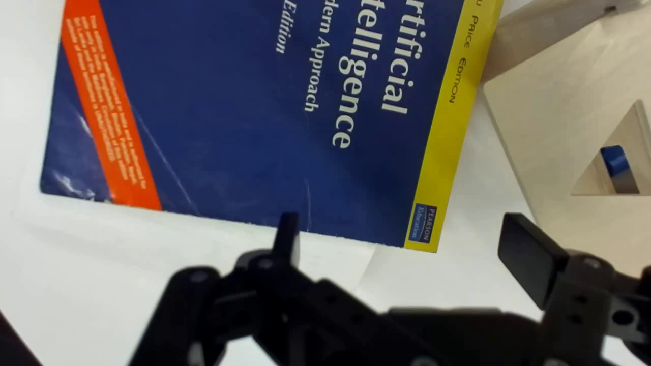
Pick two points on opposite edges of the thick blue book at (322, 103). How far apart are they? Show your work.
True size ≈ 24.1 cm
Opposite edges: (57, 65), (466, 125)
Size in the image = sqrt((466 - 57)^2 + (125 - 65)^2) = 413 px
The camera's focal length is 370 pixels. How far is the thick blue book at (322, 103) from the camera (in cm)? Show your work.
Depth = focal length * true size / size in the image = 370 * 24.1 / 413 = 21.6 cm
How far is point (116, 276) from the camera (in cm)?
24.9
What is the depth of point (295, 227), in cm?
14.1
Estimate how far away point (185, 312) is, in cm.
9.3
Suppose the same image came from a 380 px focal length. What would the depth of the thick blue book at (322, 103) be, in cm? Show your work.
Depth = focal length * true size / size in the image = 380 * 24.1 / 413 = 22.2 cm
